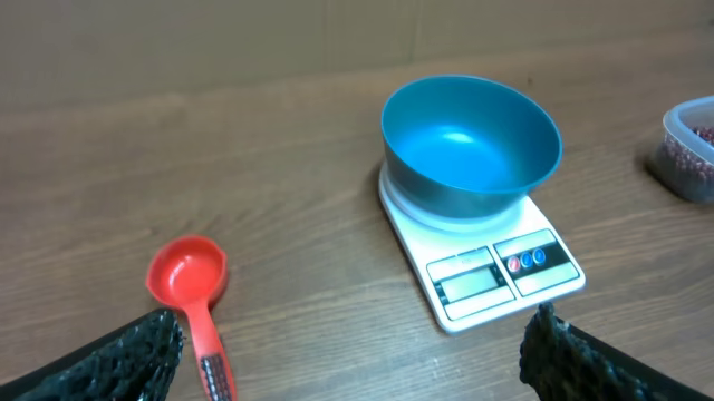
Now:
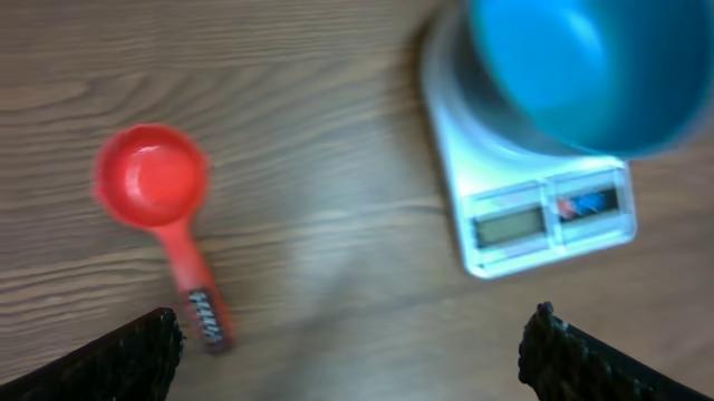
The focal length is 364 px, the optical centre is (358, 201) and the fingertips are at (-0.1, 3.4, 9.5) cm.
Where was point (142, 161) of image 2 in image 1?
[180, 265]
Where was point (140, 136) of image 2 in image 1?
[180, 246]
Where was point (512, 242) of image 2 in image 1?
[478, 297]
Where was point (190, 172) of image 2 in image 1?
[213, 268]
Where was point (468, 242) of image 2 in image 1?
[437, 301]
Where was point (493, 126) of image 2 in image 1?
[430, 209]
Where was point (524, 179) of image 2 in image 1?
[472, 247]
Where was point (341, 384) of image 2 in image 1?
out of view
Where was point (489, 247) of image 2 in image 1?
[458, 303]
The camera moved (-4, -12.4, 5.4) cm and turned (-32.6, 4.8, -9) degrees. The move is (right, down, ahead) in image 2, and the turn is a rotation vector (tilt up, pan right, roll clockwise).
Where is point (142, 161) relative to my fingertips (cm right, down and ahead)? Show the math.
Same point in image 1: (180, 265)
Lens distortion: small
Corrected for the turn = (180, 265) rotated by (32.6, -4.8, 9) degrees = (130, 10)
Disparity in y = 10 - 161 = -151 px
Pixels from centre = 10 - 201 = -191 px
Depth = (focal length × move down - pixels from centre × move ahead) / disparity = (364 × (-12.4) - (-191) × 5.4) / (-151) = (-4513.6 - (-1031.4)) / (-151) = -3482.2 / (-151) = 23.1 cm
Right of the camera ≈ -13.9 cm
Down from the camera ≈ -2.6 cm
Offset = (right, down, depth) - fingertips = (-13.9, -2.6, 23.1) - (-0.1, 3.4, 9.5) = (-13.8, -6.0, 13.6) cm
Between the fingers? no
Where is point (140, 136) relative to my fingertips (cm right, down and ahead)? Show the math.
Same point in image 1: (180, 246)
Lens distortion: small
Corrected for the turn = (180, 246) rotated by (32.6, -4.8, 9) degrees = (126, -15)
Disparity in y = -15 - 136 = -151 px
Pixels from centre = -15 - 201 = -216 px
Depth = (focal length × move down - pixels from centre × move ahead) / disparity = (364 × (-12.4) - (-216) × 5.4) / (-151) = (-4513.6 - (-1166.4)) / (-151) = -3347.2 / (-151) = 22.2 cm
Right of the camera ≈ -13.5 cm
Down from the camera ≈ -4.0 cm
Offset = (right, down, depth) - fingertips = (-13.5, -4.0, 22.2) - (-0.1, 3.4, 9.5) = (-13.4, -7.4, 12.7) cm
Between the fingers? no
